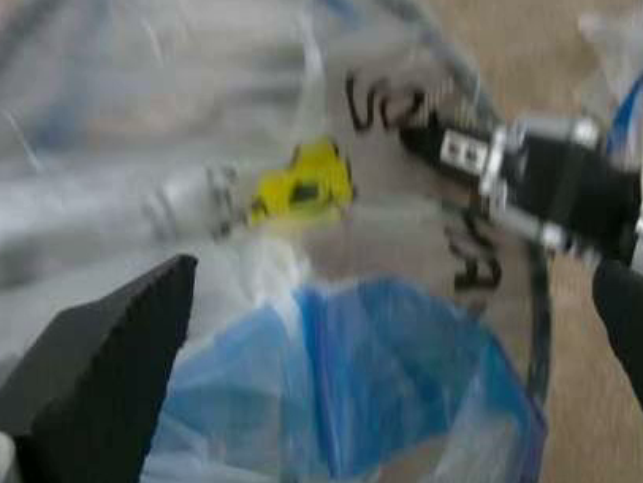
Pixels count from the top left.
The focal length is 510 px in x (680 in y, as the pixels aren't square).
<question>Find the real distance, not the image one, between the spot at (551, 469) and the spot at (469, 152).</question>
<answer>39.4 cm</answer>
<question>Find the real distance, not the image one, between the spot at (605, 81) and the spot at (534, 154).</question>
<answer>64.9 cm</answer>
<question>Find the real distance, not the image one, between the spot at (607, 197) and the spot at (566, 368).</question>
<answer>42.7 cm</answer>
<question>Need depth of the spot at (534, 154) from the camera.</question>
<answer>20.9 cm</answer>
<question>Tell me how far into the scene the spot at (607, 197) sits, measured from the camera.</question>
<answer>19.6 cm</answer>
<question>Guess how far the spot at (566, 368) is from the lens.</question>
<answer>56.9 cm</answer>
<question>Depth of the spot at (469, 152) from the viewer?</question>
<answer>23.9 cm</answer>
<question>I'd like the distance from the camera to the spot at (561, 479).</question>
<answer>51.7 cm</answer>
